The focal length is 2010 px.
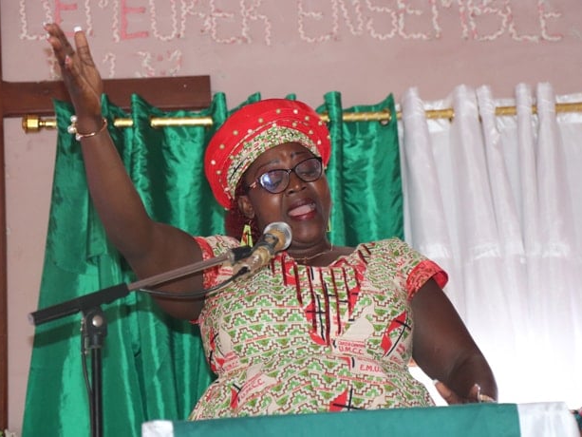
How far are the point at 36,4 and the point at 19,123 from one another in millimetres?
429

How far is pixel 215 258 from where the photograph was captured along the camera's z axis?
133 inches

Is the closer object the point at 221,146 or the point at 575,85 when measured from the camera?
the point at 221,146

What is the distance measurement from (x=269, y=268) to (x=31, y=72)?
6.10ft

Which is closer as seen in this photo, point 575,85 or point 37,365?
point 37,365

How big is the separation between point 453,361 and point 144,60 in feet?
6.59

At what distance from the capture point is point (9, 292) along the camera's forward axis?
5.67 metres

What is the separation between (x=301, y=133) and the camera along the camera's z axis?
4745mm

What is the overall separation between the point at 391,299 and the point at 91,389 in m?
1.29

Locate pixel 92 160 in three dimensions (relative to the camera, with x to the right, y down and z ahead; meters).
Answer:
(-0.39, -0.12, 3.98)

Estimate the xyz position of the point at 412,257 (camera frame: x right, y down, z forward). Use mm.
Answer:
(279, 90, 4596)

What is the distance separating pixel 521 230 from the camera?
5.66 metres

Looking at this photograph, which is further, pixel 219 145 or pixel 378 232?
pixel 378 232

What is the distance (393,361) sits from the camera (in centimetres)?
419

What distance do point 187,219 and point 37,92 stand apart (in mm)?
668

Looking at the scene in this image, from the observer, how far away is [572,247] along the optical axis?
5.65 metres

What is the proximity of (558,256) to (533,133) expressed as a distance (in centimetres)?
43

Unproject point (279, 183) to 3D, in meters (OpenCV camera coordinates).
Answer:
(-0.03, -0.08, 4.55)

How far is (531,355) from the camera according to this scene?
5.38 m

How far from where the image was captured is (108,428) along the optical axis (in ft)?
16.5

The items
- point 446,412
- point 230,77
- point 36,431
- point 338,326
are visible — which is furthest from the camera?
point 230,77

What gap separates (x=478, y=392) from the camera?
143 inches

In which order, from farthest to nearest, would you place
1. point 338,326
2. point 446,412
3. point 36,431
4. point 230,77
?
1. point 230,77
2. point 36,431
3. point 338,326
4. point 446,412
